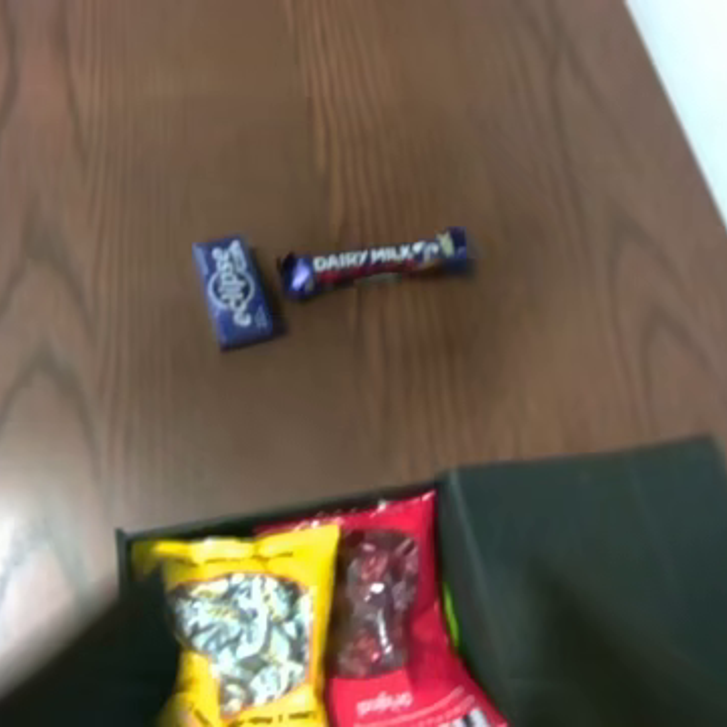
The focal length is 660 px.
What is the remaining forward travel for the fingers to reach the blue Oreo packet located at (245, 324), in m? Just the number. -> 0.34
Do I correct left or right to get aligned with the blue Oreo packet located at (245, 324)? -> left
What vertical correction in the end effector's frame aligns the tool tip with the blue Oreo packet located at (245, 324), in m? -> down 0.09
